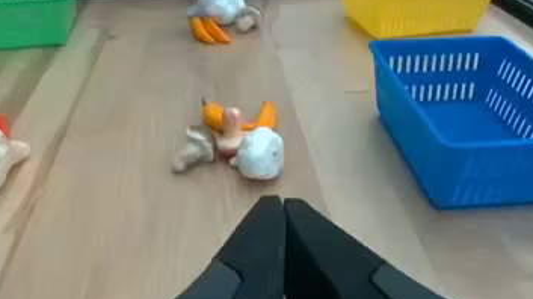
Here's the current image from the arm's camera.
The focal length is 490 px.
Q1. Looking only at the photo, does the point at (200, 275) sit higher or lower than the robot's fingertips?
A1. Lower.

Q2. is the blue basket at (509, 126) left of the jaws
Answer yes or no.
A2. No.

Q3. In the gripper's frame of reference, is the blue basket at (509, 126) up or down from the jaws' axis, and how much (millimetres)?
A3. down 69

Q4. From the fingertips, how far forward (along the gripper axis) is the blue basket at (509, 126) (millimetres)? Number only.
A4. 254

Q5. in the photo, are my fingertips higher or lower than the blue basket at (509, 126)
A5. Lower.

